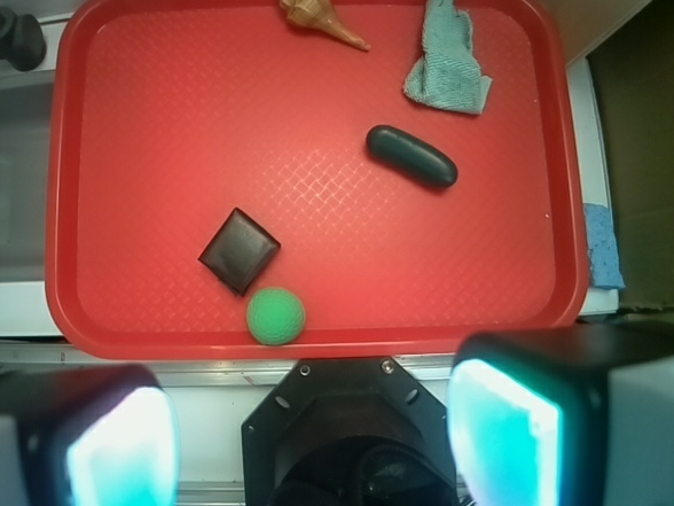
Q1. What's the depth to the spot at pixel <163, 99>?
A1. 29.5 centimeters

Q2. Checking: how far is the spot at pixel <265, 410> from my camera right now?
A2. 25.5 centimeters

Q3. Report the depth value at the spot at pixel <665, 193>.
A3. 26.8 centimeters

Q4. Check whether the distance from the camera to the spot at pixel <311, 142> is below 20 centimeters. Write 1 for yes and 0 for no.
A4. 0

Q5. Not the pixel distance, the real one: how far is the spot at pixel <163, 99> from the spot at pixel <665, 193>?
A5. 39.3 centimeters

